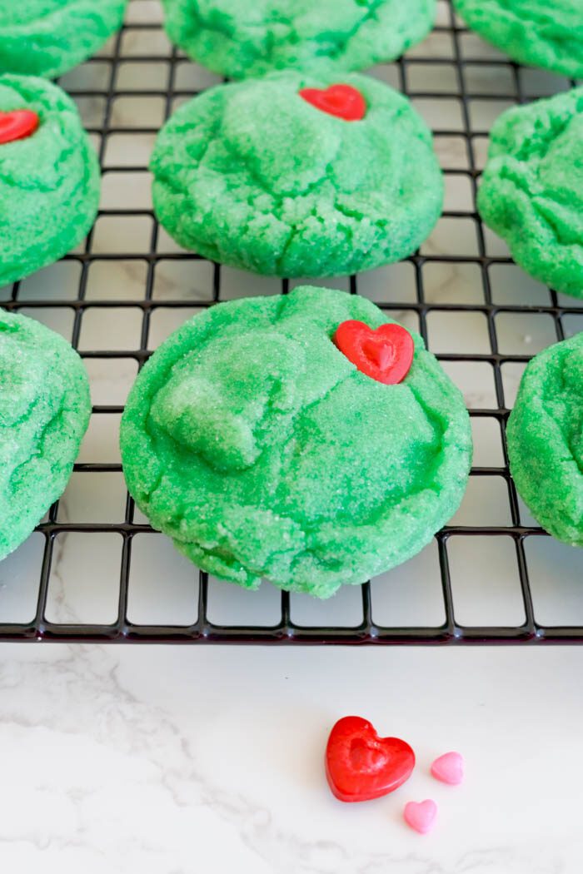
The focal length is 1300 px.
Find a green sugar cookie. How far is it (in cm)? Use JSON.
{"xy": [291, 444], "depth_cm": 24.1}
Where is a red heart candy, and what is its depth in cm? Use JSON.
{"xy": [365, 762], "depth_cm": 23.8}
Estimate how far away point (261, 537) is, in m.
0.231
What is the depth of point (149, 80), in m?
0.348
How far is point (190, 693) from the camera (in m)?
0.250
